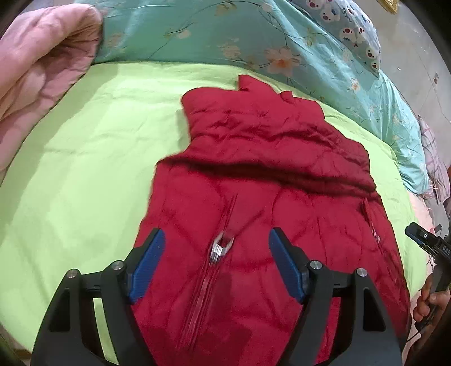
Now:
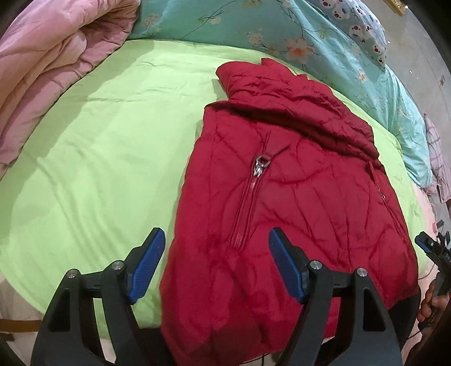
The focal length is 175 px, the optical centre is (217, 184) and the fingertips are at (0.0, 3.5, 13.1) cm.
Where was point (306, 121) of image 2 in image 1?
[287, 169]
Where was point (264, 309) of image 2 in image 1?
out of view
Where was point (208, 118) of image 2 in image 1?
[159, 181]
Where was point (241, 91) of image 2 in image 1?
[203, 136]
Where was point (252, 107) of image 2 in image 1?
[213, 162]
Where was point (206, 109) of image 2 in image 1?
[158, 167]
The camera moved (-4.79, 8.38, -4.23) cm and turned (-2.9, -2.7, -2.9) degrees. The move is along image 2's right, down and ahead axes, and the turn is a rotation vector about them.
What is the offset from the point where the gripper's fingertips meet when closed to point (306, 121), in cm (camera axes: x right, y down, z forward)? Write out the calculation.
In image 1: (287, 169)
Lens distortion: too large to triangulate
Depth by eye ≈ 26.8 cm
Right of the camera ≈ 15.9 cm
Down from the camera ≈ -11.3 cm
Offset = (right, down, depth) − fingertips = (15.9, -11.3, 26.8) − (0.0, 3.5, 13.1) = (15.9, -14.8, 13.7) cm
Would the fingertips close on that exact spot? no
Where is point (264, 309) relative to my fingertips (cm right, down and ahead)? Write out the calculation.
In image 1: out of view, so can't triangulate
Depth by eye ≈ 11.9 cm
Right of the camera ≈ 4.1 cm
Down from the camera ≈ 10.9 cm
Offset = (right, down, depth) − fingertips = (4.1, 10.9, 11.9) − (0.0, 3.5, 13.1) = (4.1, 7.4, -1.2) cm
Would the fingertips close on that exact spot? no
